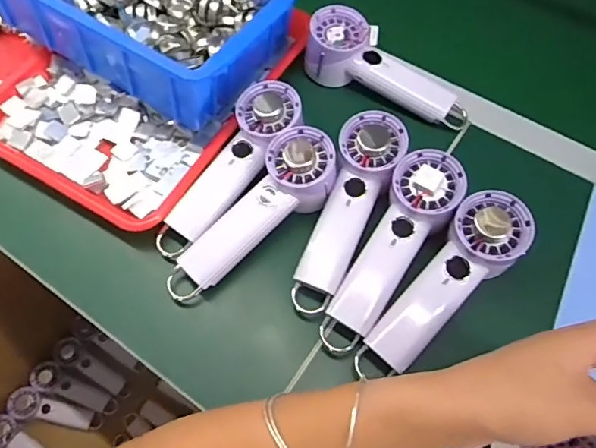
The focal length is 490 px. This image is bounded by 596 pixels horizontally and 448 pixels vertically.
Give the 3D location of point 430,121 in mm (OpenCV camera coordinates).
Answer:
(145, -111, 532)

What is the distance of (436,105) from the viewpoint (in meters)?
0.52

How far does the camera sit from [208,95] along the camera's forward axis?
0.48m

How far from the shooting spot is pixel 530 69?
745 mm

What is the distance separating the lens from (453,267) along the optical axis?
41.3cm

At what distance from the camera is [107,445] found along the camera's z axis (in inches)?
40.93

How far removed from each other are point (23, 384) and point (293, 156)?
917 mm

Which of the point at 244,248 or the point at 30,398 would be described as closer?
the point at 244,248

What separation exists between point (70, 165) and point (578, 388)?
0.48 m

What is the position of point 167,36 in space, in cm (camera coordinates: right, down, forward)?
(-13.7, -19.8, 51.5)

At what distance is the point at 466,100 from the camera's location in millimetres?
531

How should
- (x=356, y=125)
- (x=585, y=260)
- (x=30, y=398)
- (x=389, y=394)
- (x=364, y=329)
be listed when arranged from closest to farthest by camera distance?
(x=389, y=394)
(x=364, y=329)
(x=356, y=125)
(x=585, y=260)
(x=30, y=398)

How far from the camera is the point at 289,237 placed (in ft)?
1.66

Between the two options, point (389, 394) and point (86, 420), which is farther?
point (86, 420)

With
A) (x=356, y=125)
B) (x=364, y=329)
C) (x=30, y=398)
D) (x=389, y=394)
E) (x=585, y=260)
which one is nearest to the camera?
(x=389, y=394)

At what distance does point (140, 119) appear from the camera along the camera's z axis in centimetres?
52.8

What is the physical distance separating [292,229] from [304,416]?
0.23 m

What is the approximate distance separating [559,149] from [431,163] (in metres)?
0.18

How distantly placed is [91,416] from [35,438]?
0.11m

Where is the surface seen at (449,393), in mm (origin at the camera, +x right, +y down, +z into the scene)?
(82, 92, 264)

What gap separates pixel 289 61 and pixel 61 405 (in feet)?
2.99

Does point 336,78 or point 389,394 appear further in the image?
point 336,78

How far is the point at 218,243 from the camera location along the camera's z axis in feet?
1.48
